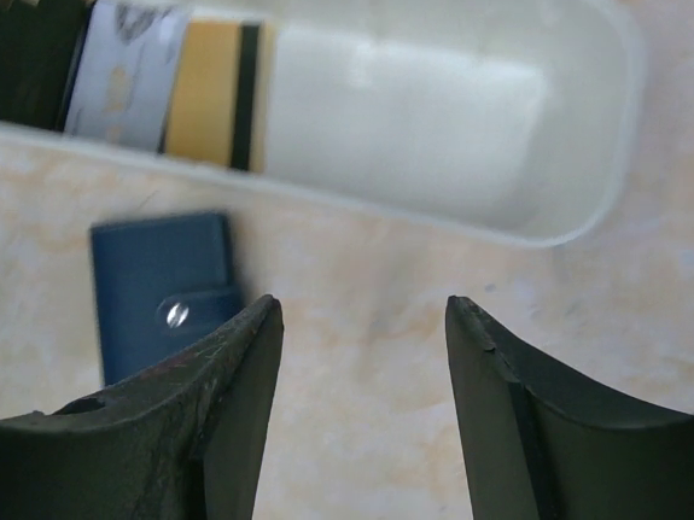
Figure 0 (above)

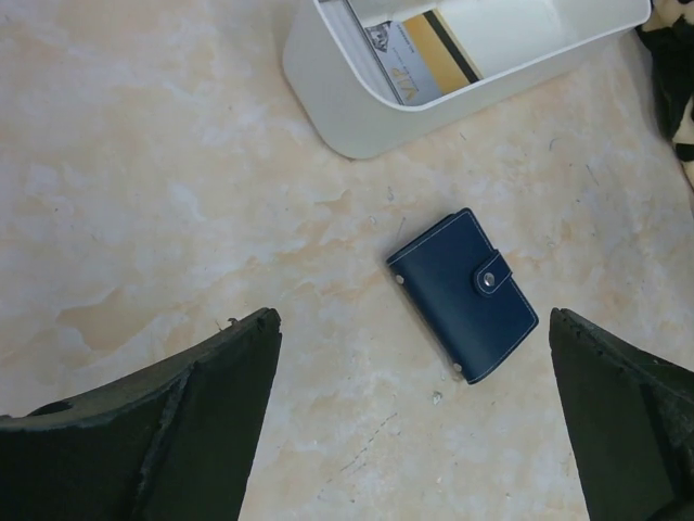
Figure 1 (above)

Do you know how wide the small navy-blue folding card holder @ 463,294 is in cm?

Roughly 10.5 cm

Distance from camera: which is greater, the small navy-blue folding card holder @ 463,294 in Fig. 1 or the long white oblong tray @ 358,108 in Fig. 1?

The small navy-blue folding card holder

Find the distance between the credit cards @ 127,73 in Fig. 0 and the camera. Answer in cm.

Roughly 28.6 cm

